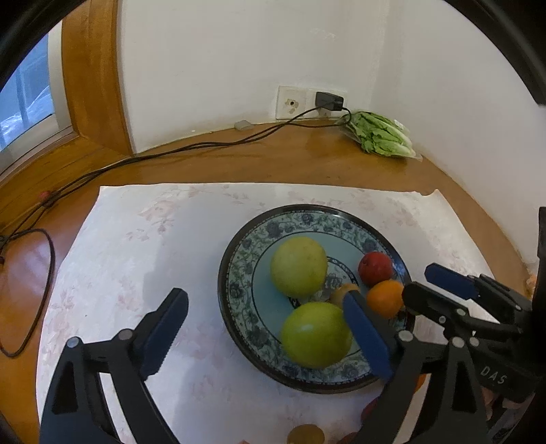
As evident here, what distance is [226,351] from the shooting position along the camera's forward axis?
0.430 ft

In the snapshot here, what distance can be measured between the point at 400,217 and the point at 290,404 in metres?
0.269

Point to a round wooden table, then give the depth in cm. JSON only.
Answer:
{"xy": [238, 153], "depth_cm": 33.7}

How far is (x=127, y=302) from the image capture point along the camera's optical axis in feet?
0.470

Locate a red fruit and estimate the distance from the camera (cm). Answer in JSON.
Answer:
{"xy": [375, 268], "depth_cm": 15.7}

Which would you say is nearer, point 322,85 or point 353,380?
point 353,380

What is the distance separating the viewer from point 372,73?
47.7 cm

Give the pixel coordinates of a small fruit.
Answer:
(305, 435)

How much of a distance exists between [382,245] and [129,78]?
1.432ft

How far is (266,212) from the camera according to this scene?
0.657 ft

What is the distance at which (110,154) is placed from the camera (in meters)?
0.279

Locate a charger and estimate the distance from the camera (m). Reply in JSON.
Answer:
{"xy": [327, 101], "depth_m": 0.429}

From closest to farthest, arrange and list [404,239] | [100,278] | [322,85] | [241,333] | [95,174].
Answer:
1. [241,333]
2. [100,278]
3. [404,239]
4. [95,174]
5. [322,85]

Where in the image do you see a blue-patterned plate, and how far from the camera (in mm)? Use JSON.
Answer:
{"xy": [238, 273], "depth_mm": 164}

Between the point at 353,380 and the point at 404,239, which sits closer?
the point at 353,380

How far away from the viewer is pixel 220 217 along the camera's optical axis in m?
0.223

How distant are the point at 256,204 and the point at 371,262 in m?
0.144

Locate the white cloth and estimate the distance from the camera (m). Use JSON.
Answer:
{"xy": [136, 256], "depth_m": 0.175}

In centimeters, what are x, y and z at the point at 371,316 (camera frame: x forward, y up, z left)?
(7.9, -3.7, -4.8)

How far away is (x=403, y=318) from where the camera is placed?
141mm

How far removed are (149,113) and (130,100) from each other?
48mm

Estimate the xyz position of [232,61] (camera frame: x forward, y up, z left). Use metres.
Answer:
(0.302, 0.335, 0.060)

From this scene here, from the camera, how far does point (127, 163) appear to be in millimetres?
302
